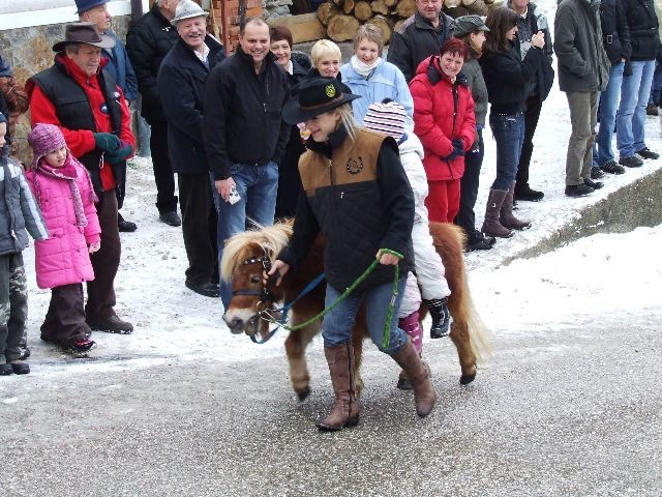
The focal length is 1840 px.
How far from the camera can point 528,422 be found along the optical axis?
10.3 metres

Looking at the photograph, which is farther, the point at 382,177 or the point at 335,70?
the point at 335,70

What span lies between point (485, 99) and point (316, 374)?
5.79 m

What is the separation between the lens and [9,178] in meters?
11.4

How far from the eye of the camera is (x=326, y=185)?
9692 mm

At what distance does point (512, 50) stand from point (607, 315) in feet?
12.9

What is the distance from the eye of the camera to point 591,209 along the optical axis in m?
20.1

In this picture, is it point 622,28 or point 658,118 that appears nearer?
point 622,28

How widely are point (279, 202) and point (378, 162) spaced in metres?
6.68

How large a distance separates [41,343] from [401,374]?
2841mm

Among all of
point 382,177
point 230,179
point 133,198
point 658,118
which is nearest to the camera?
point 382,177

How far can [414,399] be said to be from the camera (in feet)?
35.5

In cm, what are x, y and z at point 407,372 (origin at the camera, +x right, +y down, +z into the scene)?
(43, 69, 1029)

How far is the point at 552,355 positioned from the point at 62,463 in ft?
14.4

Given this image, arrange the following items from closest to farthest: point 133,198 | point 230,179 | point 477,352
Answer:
point 477,352, point 230,179, point 133,198

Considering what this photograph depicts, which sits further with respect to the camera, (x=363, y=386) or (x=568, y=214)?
(x=568, y=214)

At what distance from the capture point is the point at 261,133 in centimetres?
1385

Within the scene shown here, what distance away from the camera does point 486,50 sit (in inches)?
692

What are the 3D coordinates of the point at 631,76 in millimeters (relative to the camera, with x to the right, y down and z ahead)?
(3642, -2088, 22257)

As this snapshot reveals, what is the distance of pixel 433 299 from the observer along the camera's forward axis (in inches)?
430

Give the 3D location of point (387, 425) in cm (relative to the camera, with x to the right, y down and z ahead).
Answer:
(31, 98, 1021)

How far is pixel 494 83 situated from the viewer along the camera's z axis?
17795 millimetres

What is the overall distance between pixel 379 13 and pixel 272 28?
1025 cm
